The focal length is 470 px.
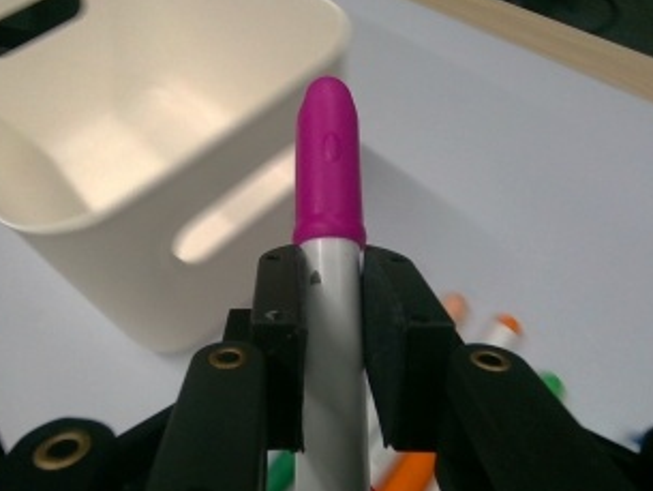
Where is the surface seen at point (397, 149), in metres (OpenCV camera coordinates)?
(0.055, -0.076, 0.375)

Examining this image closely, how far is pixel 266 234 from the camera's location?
0.831 feet

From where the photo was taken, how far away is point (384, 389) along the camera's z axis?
0.271ft

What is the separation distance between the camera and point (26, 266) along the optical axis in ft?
1.061

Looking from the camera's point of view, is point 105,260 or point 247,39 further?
point 247,39

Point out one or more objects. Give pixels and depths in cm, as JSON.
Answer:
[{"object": "magenta marker", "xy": [328, 161], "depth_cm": 11.9}]

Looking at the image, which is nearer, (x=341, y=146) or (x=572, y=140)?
(x=341, y=146)

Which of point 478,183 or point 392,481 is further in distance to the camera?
point 478,183

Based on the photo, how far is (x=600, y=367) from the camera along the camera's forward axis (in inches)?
10.82

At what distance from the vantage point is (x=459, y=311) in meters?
0.283

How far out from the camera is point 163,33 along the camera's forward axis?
0.374m

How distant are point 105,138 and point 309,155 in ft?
1.077

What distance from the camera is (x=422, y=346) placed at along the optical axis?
74mm

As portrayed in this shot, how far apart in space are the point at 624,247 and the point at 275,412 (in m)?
0.314

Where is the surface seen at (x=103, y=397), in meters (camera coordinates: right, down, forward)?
(-0.135, 0.092, 0.270)

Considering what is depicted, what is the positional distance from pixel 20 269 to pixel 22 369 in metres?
0.082

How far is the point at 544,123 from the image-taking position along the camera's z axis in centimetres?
38.3

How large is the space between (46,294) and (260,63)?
21.9 centimetres
